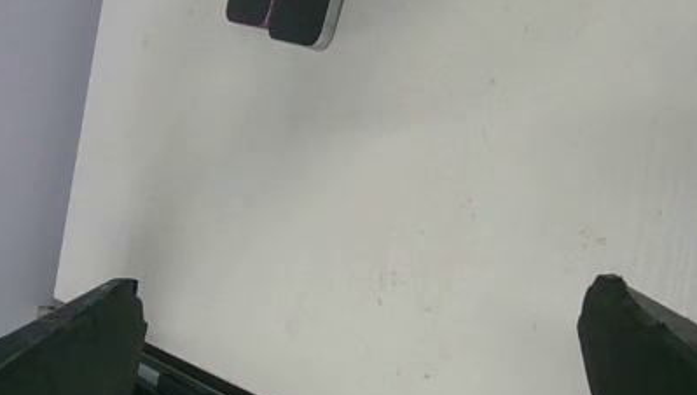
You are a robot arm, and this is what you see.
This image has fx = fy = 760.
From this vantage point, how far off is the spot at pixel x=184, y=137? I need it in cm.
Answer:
That's 59.2 cm.
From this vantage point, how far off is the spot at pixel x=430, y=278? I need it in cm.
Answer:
That's 34.0 cm.
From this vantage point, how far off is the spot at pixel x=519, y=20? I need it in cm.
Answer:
That's 31.8 cm.
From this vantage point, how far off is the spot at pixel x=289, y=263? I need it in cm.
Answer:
That's 44.0 cm.
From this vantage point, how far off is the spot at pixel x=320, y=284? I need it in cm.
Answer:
That's 41.1 cm.
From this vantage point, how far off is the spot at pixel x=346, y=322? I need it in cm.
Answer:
That's 38.6 cm.
